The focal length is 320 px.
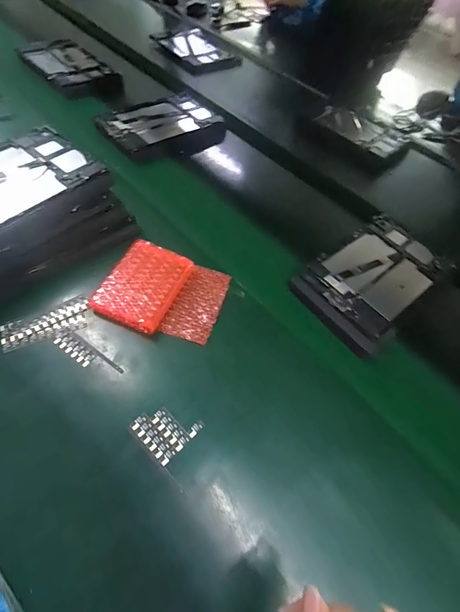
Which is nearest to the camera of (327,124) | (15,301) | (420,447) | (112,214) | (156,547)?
(156,547)

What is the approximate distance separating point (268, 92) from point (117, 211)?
2.264 ft

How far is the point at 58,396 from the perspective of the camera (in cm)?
37.3

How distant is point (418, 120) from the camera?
0.843 meters

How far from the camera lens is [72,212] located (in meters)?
0.444

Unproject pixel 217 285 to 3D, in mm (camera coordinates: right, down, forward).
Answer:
(-18, -30, 470)

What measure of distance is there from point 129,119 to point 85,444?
0.621 meters

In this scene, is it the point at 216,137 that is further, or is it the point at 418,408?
the point at 216,137

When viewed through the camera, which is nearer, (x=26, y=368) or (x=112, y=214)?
(x=26, y=368)

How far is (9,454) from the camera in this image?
33.9 centimetres

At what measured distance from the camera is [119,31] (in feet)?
4.449

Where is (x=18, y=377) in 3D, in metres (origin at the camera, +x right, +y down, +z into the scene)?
(-0.245, 0.084, 0.377)

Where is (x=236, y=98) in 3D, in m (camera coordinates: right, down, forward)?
(0.017, -0.585, 0.914)

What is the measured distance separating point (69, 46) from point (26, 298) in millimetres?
775

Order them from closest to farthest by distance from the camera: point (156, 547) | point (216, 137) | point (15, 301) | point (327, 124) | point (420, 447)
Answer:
1. point (156, 547)
2. point (420, 447)
3. point (15, 301)
4. point (216, 137)
5. point (327, 124)

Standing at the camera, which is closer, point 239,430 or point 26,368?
point 26,368

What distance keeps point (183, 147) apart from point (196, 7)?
2.762 feet

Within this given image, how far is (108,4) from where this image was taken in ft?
4.274

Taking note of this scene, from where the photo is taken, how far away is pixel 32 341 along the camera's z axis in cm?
40.2

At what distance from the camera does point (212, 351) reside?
50.1 cm

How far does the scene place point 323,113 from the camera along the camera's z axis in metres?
0.776

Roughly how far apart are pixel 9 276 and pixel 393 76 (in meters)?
1.763

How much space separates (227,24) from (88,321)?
1.202m
